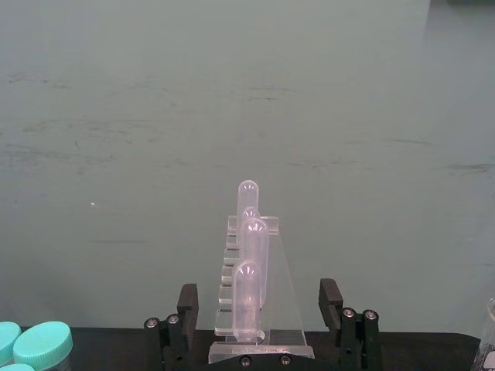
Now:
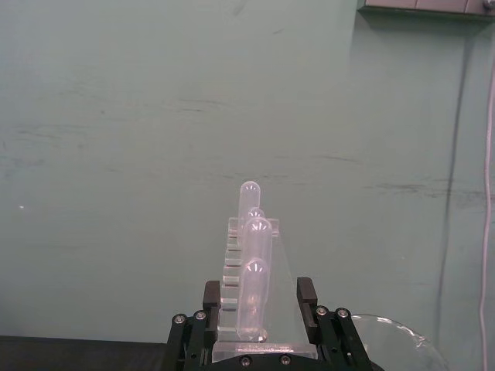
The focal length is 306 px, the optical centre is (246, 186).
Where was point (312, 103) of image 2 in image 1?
[382, 86]
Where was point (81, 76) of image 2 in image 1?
[152, 70]
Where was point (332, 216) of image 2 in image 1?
[400, 199]
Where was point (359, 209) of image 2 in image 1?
[427, 191]
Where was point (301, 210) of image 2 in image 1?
[369, 195]
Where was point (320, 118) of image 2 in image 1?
[391, 101]
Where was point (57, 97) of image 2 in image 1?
[128, 92]
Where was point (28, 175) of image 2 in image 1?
[98, 172]
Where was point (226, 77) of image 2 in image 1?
[296, 64]
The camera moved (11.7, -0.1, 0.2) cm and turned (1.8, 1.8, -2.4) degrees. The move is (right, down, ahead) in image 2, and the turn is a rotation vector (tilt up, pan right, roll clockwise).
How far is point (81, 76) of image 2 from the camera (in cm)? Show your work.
Same point in image 1: (152, 70)
Lens distortion: small
Corrected for the turn = (152, 70) rotated by (-1.8, -1.8, 2.4) degrees = (147, 76)
Parallax in x = 147 - 81 = 66 px
Pixels from centre = 147 - 246 = -99 px
Depth = (focal length × move right - pixels from centre × move ahead) / parallax = (306 × 11.7 - (-99) × 0.2) / 66 = (3580.2 - (-19.8)) / 66 = 3600 / 66 = 54.5 cm
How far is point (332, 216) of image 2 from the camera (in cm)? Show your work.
Same point in image 1: (400, 199)
Lens distortion: small
Corrected for the turn = (400, 199) rotated by (-1.8, -1.8, 2.4) degrees = (388, 215)
Parallax in x = 388 - 332 = 56 px
Pixels from centre = 388 - 246 = 142 px
Depth = (focal length × move right - pixels from centre × move ahead) / parallax = (306 × 11.7 - 142 × 0.2) / 56 = (3580.2 - 28.4) / 56 = 3551.8 / 56 = 63.4 cm
